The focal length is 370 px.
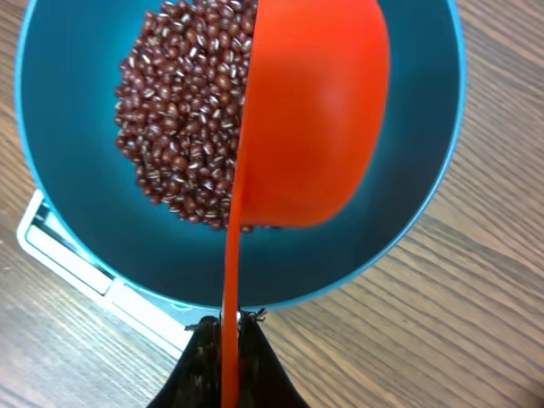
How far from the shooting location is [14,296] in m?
0.248

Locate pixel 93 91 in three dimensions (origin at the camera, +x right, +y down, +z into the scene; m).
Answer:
(-0.086, -0.054, 0.169)

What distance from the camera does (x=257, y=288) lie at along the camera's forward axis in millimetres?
151

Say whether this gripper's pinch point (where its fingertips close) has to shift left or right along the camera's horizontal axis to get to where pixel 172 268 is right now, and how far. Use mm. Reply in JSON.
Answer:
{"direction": "left", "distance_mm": 34}

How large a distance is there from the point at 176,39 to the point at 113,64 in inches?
1.36

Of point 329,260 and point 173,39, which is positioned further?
point 173,39

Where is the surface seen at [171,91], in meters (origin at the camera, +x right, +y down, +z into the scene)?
(-0.050, -0.056, 0.177)

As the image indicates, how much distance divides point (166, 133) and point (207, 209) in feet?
0.144

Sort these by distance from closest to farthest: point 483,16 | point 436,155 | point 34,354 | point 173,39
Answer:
point 436,155 < point 173,39 < point 483,16 < point 34,354

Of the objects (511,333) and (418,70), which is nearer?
(418,70)

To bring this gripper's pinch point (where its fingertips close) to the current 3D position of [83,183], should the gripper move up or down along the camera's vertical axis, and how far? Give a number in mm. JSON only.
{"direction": "up", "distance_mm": 44}

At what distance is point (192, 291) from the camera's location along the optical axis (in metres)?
0.145

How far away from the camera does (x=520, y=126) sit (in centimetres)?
23.4

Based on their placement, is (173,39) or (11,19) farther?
(11,19)

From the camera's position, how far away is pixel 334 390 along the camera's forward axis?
252 mm

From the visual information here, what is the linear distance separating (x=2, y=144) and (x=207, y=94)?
16.7 cm

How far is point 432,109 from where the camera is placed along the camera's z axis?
14.5cm

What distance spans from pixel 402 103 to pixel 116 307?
0.205 metres

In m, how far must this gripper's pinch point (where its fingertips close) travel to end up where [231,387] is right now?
0.031

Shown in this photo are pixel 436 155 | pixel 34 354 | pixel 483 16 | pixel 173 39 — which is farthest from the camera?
pixel 34 354

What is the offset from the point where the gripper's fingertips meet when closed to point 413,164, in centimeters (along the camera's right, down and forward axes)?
(6.4, -5.0, 5.5)

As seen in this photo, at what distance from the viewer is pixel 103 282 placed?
9.02 inches

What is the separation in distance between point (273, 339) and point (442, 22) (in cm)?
20.2

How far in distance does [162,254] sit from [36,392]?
0.195 m

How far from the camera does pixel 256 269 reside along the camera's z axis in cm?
16.5

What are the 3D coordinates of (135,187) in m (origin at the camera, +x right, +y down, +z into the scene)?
(-0.068, -0.008, 0.178)

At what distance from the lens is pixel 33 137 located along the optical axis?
0.450 ft
